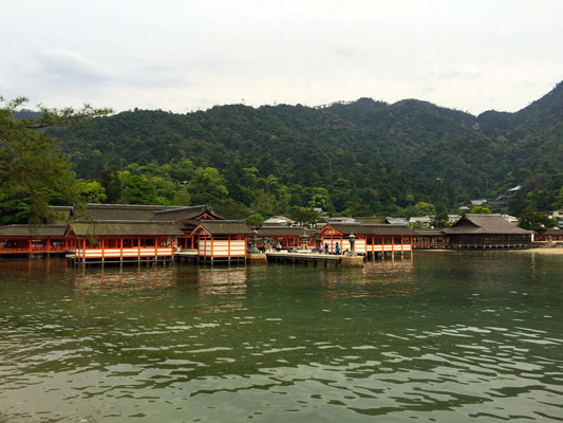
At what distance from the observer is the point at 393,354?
13.3 metres

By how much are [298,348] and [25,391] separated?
7157 mm

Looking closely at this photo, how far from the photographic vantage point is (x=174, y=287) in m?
28.6

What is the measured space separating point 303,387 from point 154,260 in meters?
36.1

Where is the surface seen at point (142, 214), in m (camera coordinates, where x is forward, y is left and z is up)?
(57.60, 17.11, -0.34)

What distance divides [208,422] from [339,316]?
1081 cm

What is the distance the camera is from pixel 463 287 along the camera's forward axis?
1146 inches

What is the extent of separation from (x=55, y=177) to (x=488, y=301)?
20.0m

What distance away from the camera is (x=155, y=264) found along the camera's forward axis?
43.9 m

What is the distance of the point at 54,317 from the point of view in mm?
18516

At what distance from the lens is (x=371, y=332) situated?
16.2 metres

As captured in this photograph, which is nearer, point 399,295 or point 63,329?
point 63,329

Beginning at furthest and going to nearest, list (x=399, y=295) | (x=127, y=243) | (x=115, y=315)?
1. (x=127, y=243)
2. (x=399, y=295)
3. (x=115, y=315)

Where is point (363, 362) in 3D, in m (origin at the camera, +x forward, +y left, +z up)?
(12.63, -2.21, -4.05)

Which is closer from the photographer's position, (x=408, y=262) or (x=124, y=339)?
(x=124, y=339)

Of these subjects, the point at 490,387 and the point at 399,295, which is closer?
the point at 490,387

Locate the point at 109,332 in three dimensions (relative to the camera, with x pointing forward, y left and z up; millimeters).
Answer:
(15995, 5870, -4126)

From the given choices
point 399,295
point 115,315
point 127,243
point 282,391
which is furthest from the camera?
point 127,243

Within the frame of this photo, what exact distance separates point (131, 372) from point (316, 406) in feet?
16.1

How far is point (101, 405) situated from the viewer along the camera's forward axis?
9.66 m

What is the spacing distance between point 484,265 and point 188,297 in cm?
3318

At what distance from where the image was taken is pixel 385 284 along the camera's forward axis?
29912 millimetres

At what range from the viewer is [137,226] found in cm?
4389
